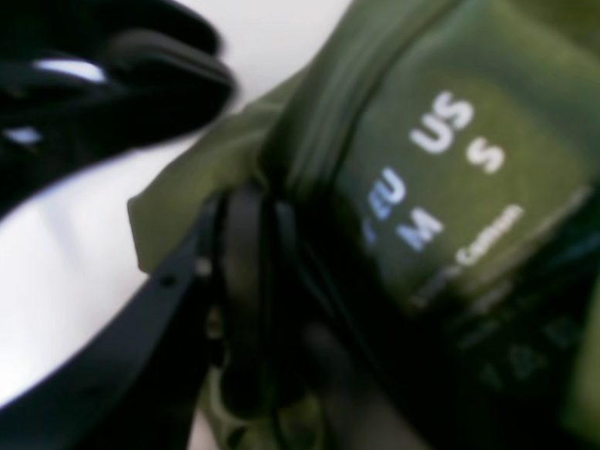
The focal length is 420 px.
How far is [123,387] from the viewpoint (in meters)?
0.055

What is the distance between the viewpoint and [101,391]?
2.12 inches

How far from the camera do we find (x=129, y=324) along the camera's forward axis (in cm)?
6.8

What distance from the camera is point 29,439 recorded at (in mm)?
45

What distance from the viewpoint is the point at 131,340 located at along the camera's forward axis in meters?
0.064
